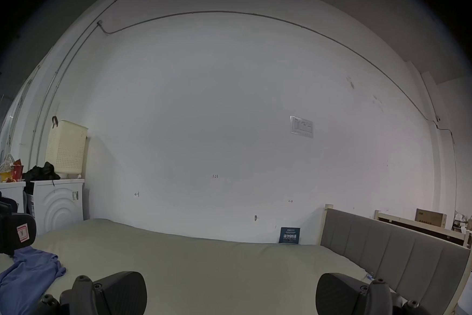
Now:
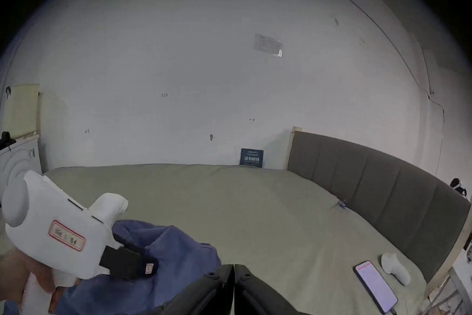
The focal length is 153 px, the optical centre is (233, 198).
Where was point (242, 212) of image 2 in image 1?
[295, 294]
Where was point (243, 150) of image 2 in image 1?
[282, 228]
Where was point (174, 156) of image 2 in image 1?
[221, 232]
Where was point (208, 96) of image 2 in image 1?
[254, 180]
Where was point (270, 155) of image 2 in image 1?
[305, 231]
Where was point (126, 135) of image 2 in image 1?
[177, 207]
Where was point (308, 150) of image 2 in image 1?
[340, 227]
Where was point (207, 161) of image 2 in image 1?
[251, 238]
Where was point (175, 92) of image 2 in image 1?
[225, 175]
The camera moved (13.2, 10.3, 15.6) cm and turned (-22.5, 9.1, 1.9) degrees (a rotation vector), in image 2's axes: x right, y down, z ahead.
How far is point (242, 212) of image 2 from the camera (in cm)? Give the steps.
Match in image 1: (295, 294)
Lens distortion: too large to triangulate
Depth by eye ≈ 47.7 cm
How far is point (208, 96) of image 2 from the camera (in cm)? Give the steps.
Match in image 1: (254, 180)
Lens distortion: too large to triangulate
Depth by eye ≈ 85.1 cm
